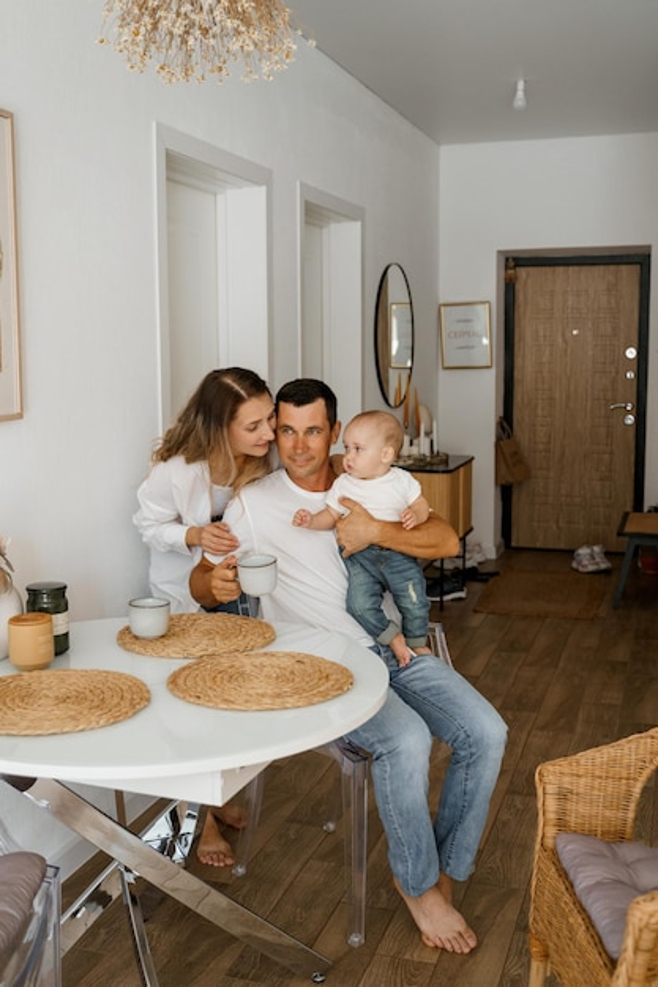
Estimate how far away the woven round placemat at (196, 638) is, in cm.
230.5
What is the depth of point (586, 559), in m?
6.63
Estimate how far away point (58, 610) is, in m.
2.21
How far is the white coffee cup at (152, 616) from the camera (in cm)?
224.4
